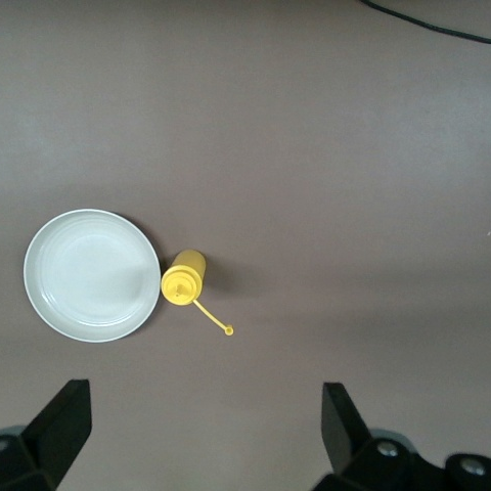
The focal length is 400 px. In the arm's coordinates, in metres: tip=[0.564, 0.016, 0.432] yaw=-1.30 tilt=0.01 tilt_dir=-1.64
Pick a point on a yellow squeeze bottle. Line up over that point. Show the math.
Yellow squeeze bottle: pixel (184, 279)
Spot straight below the gripper: (223, 252)
Error right in the image ≈ -0.042 m
Error up in the image ≈ -0.010 m
Image right, in the arm's axes = (cos(yaw), sin(yaw)) = (cos(-1.30), sin(-1.30)) = (0.267, -0.964)
Image up, in the arm's axes = (-sin(yaw), cos(yaw)) = (0.964, 0.267)
Move = error right × image right + error up × image up = -0.042 × (0.267, -0.964) + (-0.010) × (0.964, 0.267) = (-0.021, 0.038) m
Target = tip + move = (0.564, 0.016) + (-0.021, 0.038) = (0.543, 0.054) m
Distance to move = √((-0.021)² + 0.038²) = 0.043 m
Lined up already (within 0.02 m)? 0.043 ≥ 0.02, so no
